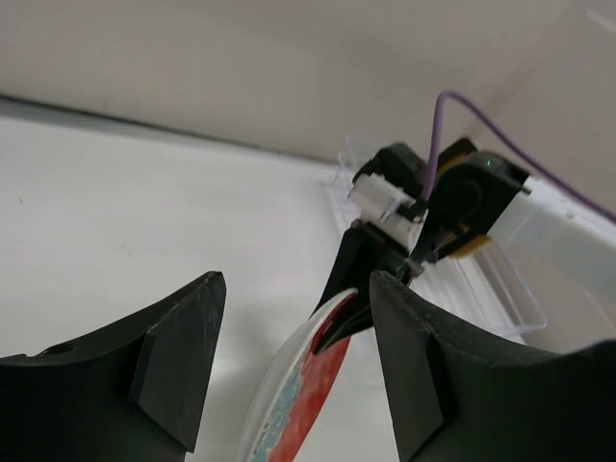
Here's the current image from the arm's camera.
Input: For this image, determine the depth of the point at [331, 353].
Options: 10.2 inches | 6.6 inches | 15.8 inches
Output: 15.8 inches
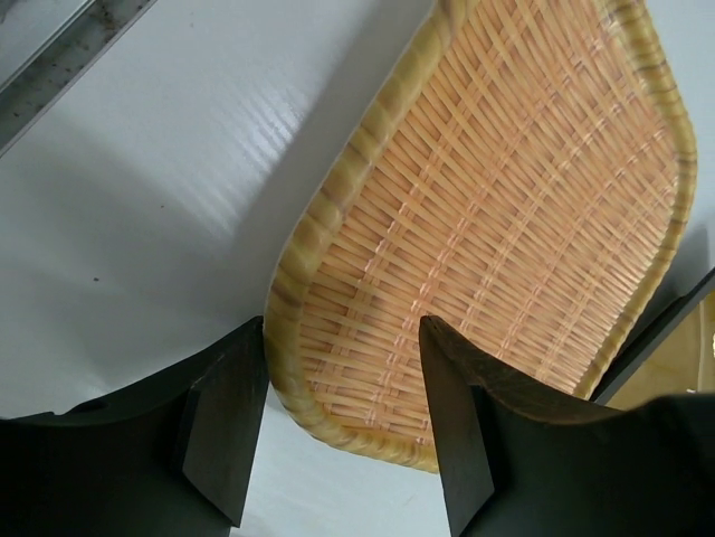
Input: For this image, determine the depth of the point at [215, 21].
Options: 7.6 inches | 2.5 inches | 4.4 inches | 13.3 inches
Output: 4.4 inches
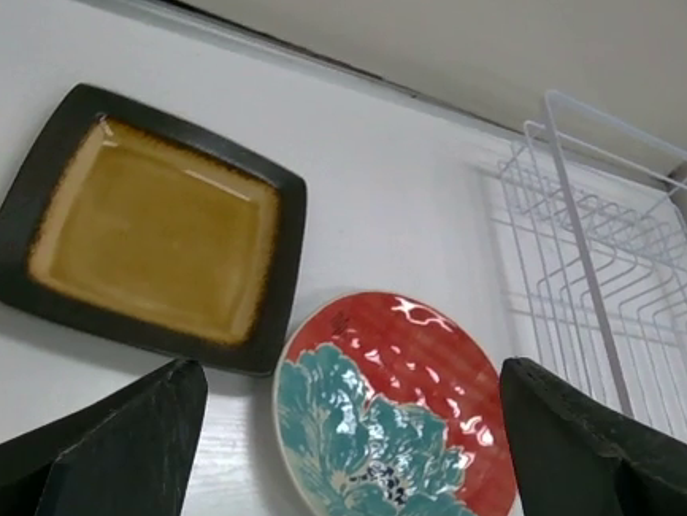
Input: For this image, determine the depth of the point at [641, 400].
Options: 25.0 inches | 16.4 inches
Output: 25.0 inches
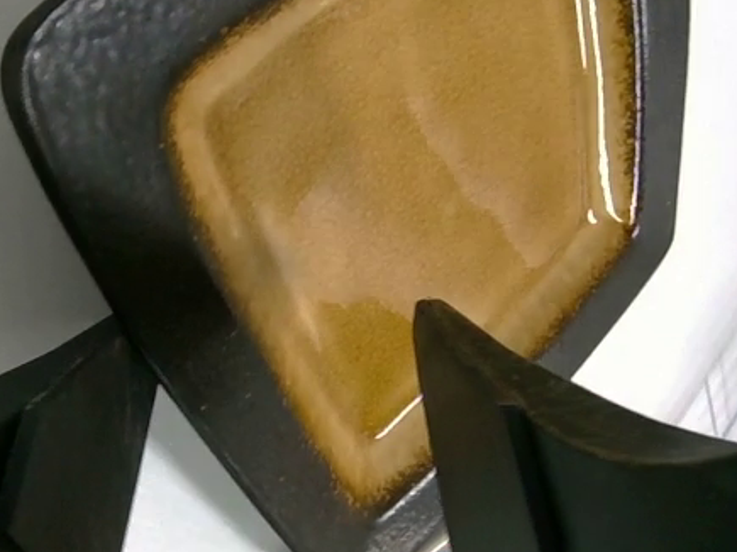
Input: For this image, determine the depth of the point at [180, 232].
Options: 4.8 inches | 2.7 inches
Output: 4.8 inches
